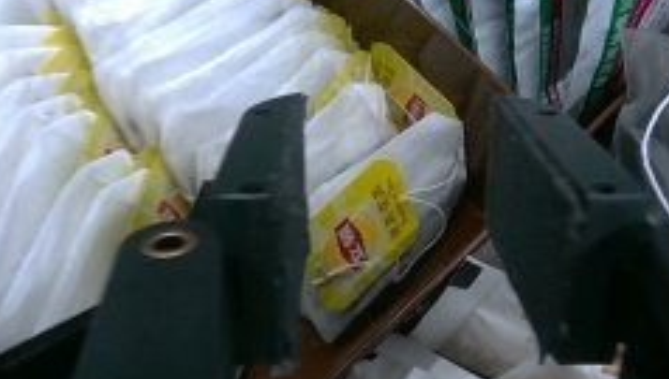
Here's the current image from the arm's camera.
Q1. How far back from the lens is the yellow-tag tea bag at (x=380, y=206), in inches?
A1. 6

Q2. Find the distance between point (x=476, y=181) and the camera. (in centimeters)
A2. 16

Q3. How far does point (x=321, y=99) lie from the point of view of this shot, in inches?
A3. 6

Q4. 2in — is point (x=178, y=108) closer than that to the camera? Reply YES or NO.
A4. NO

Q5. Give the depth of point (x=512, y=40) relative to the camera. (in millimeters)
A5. 150

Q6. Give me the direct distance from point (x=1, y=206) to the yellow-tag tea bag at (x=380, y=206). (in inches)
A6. 3

